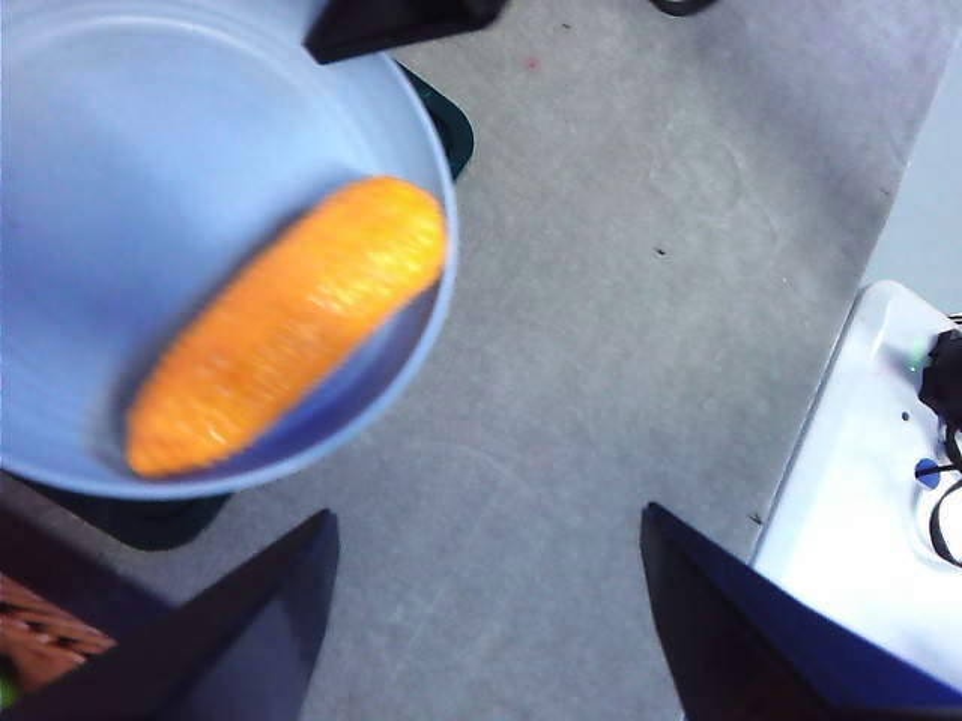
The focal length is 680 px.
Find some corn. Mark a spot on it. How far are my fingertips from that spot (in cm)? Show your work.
Where the fingertips would meet: pixel (497, 525), depth ≈ 12.3 cm
Corn: pixel (287, 322), depth ≈ 23.7 cm
Ahead = object depth - fingertip depth = 23.7 - 12.3 = 11.4 cm
Right of the fingertips ≈ -7.2 cm
Down from the fingertips ≈ -4.3 cm
Straight-line distance = √(ahead² + right² + down²) = √(11.4² + (-7.2)² + (-4.3)²) = 14.2 cm
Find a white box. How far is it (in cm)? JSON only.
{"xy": [865, 497], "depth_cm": 40.9}
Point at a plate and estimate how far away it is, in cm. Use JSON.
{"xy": [137, 167], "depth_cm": 23.7}
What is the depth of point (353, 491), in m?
0.330
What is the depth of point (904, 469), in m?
0.421
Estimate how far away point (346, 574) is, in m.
0.322
